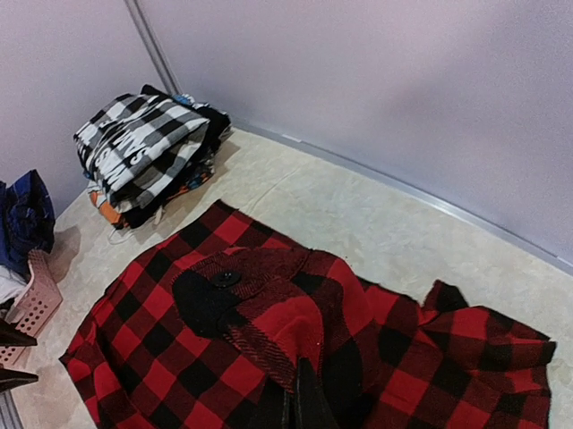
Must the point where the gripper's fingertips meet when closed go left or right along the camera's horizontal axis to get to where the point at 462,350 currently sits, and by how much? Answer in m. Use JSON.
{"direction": "right", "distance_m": 0.176}

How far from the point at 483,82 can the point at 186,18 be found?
1.736 feet

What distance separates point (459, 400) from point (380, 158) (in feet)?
1.157

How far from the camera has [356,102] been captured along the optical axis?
40.3 cm

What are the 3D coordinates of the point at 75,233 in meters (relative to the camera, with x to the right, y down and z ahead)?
(-0.443, 0.042, 0.532)

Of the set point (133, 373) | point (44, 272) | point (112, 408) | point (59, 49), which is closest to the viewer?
point (112, 408)

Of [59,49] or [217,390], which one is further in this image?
[59,49]

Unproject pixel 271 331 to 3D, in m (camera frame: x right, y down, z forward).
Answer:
(-0.005, 0.035, 0.087)

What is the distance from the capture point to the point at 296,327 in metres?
0.092

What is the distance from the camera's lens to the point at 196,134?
44.8 centimetres

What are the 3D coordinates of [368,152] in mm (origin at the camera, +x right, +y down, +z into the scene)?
(126, -96, 461)

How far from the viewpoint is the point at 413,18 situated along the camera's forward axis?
25.8 cm

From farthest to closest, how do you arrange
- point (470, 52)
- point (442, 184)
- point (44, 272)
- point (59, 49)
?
point (59, 49) > point (44, 272) > point (442, 184) > point (470, 52)

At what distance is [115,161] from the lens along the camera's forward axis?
0.423 meters

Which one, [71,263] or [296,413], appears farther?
[71,263]

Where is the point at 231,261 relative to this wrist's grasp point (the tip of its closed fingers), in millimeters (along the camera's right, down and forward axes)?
(-27, -31, 43)

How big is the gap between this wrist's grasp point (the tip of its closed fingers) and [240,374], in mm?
262

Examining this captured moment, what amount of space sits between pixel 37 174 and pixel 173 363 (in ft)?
1.321

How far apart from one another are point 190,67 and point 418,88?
0.514 metres

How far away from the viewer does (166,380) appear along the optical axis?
318mm

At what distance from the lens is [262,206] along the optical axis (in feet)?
1.534

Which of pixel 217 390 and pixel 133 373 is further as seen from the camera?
pixel 133 373

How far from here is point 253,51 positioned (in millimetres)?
458

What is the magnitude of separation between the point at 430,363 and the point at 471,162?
24.8cm

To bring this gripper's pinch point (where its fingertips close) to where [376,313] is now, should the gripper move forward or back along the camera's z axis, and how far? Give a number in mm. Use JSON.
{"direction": "forward", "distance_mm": 230}

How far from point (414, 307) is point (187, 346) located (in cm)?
27.6

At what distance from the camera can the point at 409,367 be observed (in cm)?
27.5
